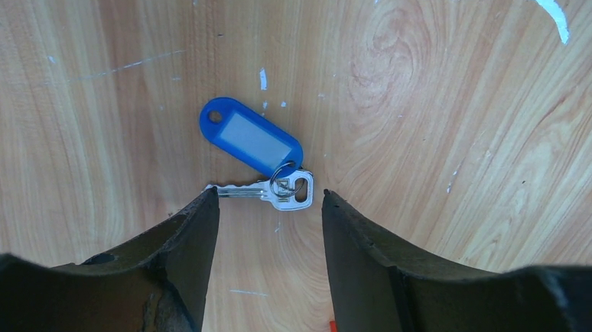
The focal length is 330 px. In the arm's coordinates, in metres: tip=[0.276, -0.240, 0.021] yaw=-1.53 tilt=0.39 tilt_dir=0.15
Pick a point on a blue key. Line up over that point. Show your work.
Blue key: pixel (250, 134)
Where the gripper would land: (271, 187)
Offset right in the image: about -0.009 m
Offset up in the image: about 0.028 m
Image right, in the arm's axes = (cos(yaw), sin(yaw)) = (cos(-1.53), sin(-1.53)) = (0.041, -0.999)
Image up, in the arm's axes = (-sin(yaw), cos(yaw)) = (0.999, 0.041)
Move = offset right * image right + offset up * image up = -0.009 * (0.041, -0.999) + 0.028 * (0.999, 0.041) = (0.028, 0.010) m
Target = tip + move = (0.276, -0.240) + (0.028, 0.010) = (0.304, -0.230) m
Distance to move = sqrt(0.028^2 + 0.010^2) = 0.030 m
Lined up already (within 0.02 m)? 0.030 >= 0.02, so no
